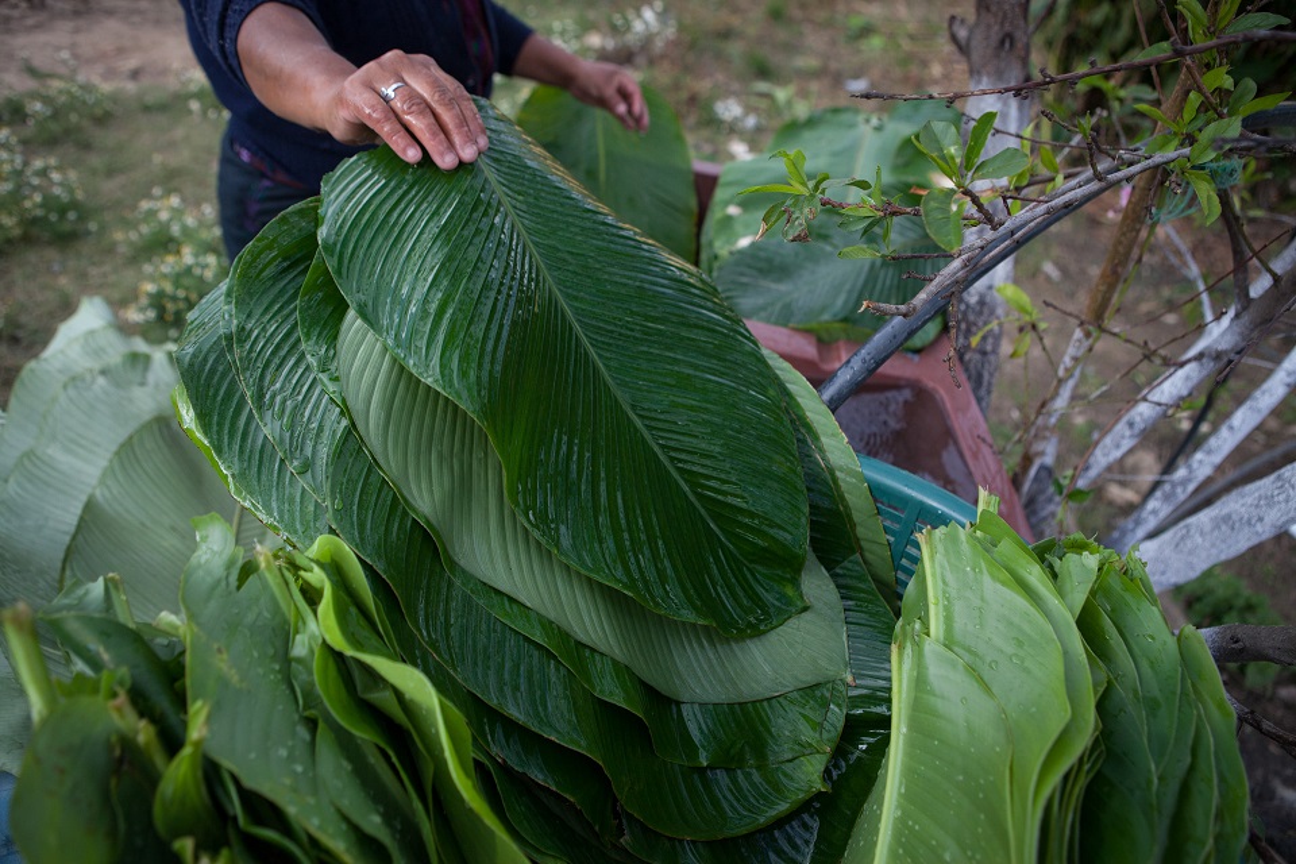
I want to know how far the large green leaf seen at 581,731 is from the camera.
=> 0.593 m.
